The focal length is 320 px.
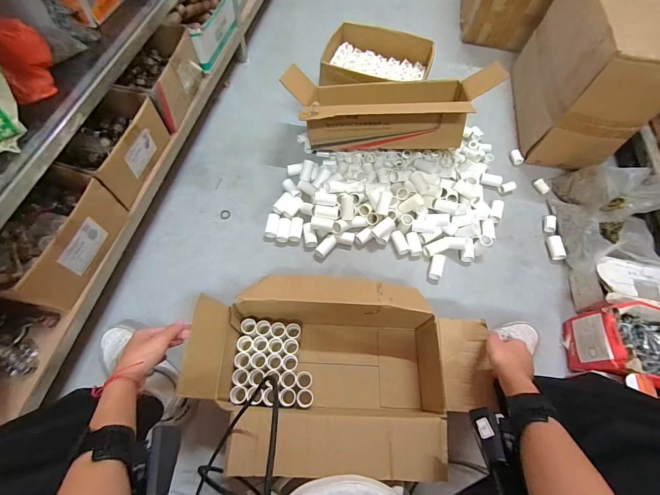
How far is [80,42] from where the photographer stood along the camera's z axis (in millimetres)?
530

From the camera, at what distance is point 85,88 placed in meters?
0.52

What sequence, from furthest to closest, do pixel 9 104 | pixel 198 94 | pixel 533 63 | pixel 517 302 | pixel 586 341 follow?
1. pixel 533 63
2. pixel 198 94
3. pixel 517 302
4. pixel 586 341
5. pixel 9 104

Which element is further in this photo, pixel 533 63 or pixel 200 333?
pixel 533 63

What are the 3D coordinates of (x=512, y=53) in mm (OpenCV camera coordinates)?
(618, -658, 1088)

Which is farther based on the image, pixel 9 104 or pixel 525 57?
pixel 525 57

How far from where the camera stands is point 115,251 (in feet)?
2.12

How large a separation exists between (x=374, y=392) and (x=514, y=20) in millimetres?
1173

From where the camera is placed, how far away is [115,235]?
635 millimetres

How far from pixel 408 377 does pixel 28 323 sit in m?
0.70

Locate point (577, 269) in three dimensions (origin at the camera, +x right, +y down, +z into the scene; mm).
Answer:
(567, 51, 742)

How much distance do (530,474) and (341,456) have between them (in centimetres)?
25.0

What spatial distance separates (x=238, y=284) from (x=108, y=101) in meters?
0.49

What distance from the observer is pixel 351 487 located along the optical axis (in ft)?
1.34

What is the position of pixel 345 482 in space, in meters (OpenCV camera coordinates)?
(0.020, 0.304, 0.415)

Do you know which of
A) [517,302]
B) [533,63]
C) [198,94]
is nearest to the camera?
[517,302]

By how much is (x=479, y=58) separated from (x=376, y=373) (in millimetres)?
1092

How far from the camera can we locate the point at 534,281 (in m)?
0.78

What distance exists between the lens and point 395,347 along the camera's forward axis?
2.208ft

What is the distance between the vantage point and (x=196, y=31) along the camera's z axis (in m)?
0.77

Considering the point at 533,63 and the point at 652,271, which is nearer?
the point at 652,271

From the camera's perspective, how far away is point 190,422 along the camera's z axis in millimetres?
592

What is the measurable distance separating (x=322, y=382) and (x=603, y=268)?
644mm
